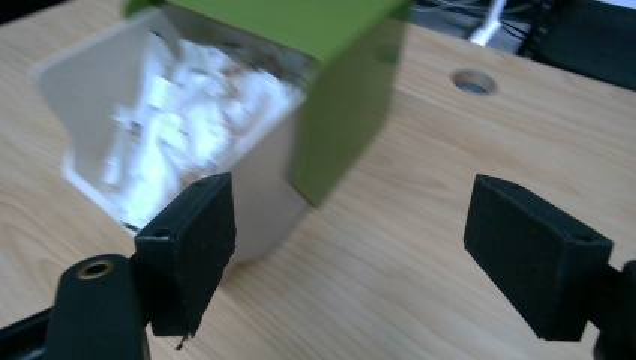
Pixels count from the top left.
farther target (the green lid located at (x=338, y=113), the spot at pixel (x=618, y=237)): the spot at pixel (x=618, y=237)
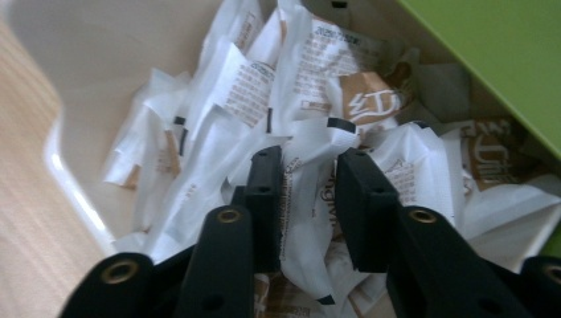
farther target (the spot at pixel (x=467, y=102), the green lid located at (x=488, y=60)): the spot at pixel (x=467, y=102)
